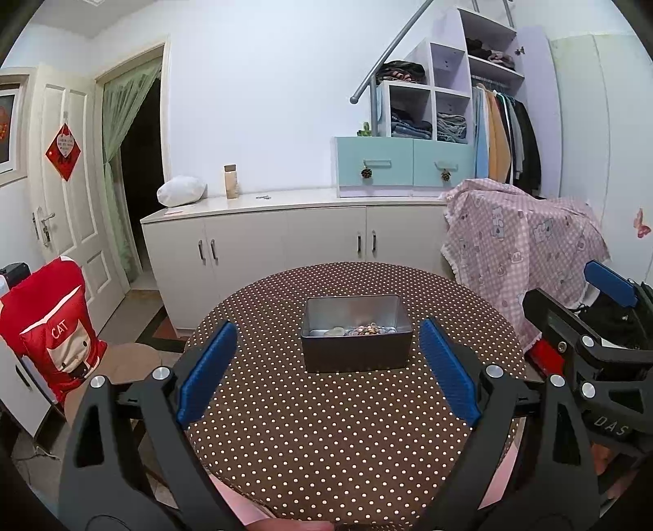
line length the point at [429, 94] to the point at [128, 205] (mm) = 2551
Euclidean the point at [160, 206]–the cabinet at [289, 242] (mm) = 1479
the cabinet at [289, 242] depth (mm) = 1117
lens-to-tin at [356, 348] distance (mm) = 294
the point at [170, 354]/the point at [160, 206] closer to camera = point at [170, 354]
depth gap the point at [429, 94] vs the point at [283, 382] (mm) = 707
